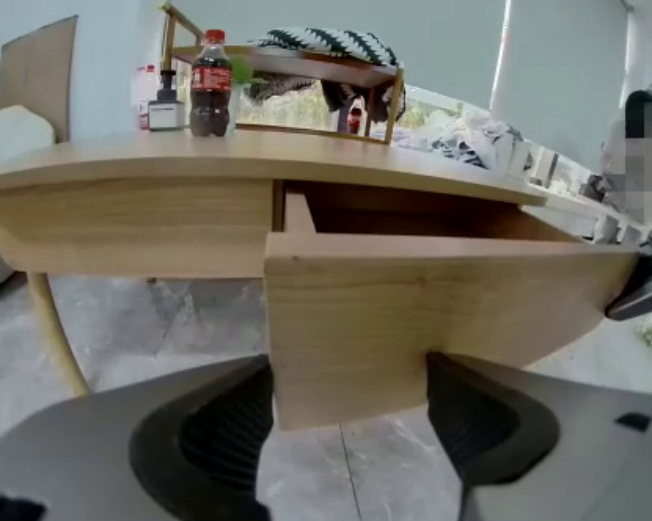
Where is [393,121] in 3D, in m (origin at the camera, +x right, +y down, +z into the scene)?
(0.204, -0.435, 0.649)

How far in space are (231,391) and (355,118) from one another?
1112 millimetres

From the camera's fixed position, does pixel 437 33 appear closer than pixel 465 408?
No

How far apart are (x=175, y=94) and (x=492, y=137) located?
135.4 centimetres

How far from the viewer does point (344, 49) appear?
1.565 ft

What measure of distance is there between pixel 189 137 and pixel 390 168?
0.296m

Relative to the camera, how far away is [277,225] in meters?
0.236

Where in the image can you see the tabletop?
(134, 163)

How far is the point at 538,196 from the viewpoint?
0.778ft

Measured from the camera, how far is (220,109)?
0.303 m

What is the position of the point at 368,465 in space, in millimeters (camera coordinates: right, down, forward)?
(66, 367, 350)

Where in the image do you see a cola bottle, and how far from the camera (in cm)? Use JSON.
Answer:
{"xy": [211, 83], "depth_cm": 27.3}

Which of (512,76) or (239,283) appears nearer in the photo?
(239,283)

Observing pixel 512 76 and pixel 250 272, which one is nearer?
pixel 250 272

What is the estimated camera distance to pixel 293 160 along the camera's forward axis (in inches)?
6.84

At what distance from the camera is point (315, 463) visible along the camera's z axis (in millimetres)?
350

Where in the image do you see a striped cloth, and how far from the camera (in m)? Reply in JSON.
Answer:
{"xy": [336, 43], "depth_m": 0.464}

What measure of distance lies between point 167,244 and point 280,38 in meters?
0.607

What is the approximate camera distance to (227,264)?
252 mm

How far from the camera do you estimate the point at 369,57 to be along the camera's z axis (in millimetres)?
503
